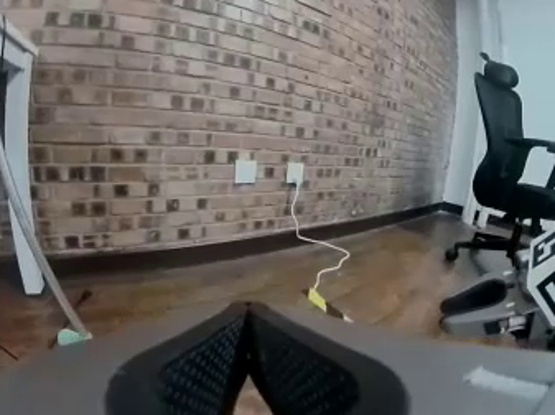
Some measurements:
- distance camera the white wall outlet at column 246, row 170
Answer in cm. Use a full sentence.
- From where the picture was taken, the white wall outlet at column 246, row 170 is about 98.5 cm away.
